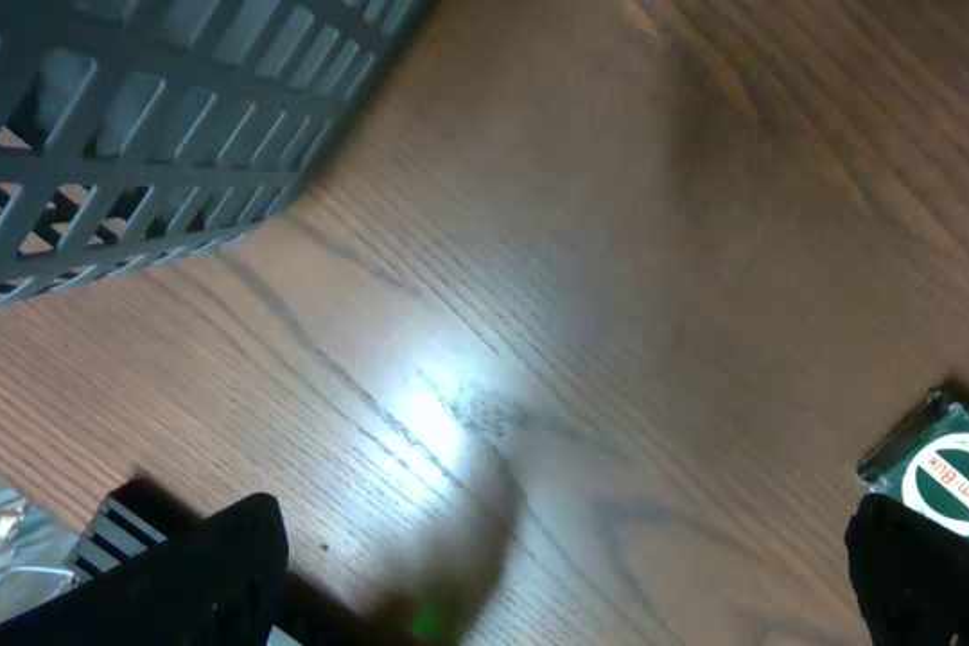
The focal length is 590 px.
Operator: The green pack is to the right of the end effector, true? Yes or no?
Robot: Yes.
Operator: find the forward offset of the green pack from the fingertips along the gripper's pointing direction
Give it in m. A rough figure will do. Answer in a sentence.
Robot: The green pack lies ahead of the gripper tips, along the gripper axis, by 0.16 metres.
